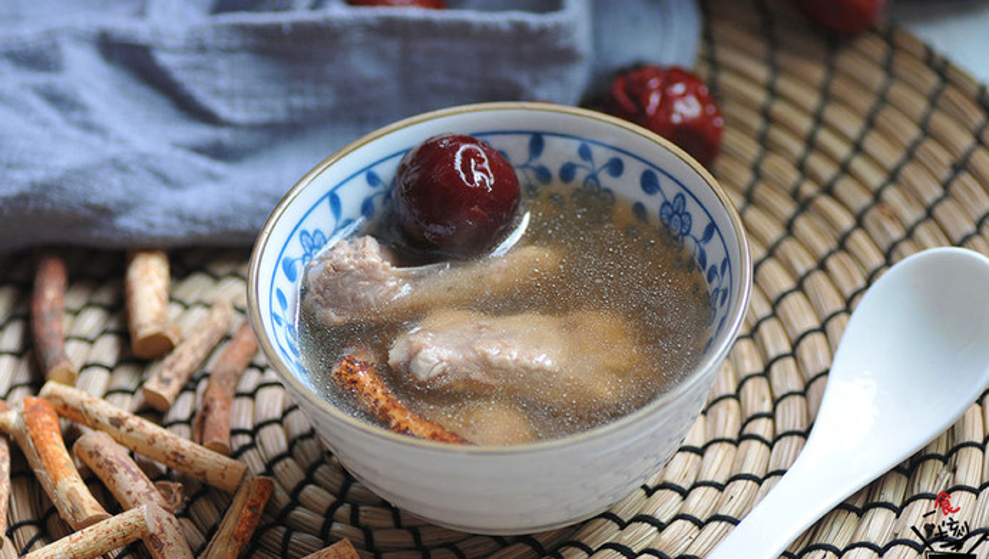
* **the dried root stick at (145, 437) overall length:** 5.3 cm
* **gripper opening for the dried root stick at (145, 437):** 0.8 cm
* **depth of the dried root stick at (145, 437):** 34.0 cm
